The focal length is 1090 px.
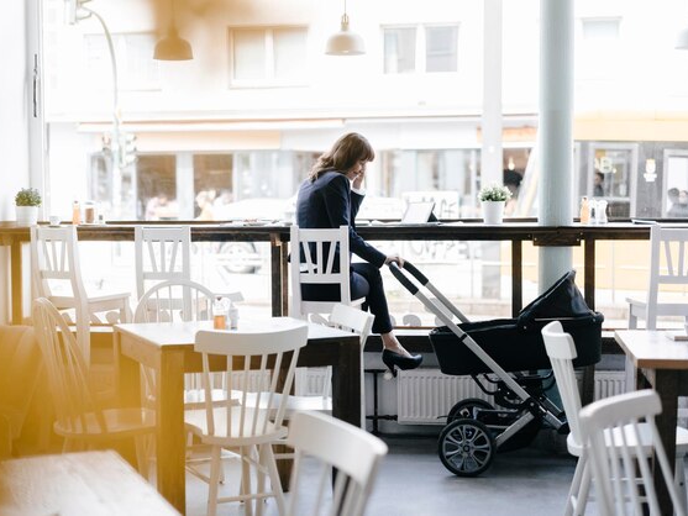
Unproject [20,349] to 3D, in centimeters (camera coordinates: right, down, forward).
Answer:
(-140, 40, 471)

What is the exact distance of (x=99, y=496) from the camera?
2.05m

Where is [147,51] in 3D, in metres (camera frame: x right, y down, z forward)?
(-1.24, -1.30, 6.87)

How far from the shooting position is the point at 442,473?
505cm

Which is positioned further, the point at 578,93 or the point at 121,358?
the point at 578,93

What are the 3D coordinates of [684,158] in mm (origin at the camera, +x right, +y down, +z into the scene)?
(1969, -574, 6331)

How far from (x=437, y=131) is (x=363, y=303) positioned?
146cm

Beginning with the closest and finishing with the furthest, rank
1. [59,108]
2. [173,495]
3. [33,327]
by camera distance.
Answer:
[173,495]
[33,327]
[59,108]

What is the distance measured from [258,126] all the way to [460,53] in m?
1.29

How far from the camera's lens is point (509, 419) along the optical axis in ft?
17.3

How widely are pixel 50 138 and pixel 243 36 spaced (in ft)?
4.54

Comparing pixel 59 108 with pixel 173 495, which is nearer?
pixel 173 495

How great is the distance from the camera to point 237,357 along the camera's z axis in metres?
3.92

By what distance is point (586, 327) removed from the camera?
15.6ft

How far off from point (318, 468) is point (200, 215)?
86.0 inches

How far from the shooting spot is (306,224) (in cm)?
549

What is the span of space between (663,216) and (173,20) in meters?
4.97

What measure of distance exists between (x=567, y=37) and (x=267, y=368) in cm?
250

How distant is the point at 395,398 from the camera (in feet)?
18.9

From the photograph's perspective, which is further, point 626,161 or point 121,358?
point 626,161

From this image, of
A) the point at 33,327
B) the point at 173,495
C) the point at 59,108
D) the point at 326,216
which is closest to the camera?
the point at 173,495

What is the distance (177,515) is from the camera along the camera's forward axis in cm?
191

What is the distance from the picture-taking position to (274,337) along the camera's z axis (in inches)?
138
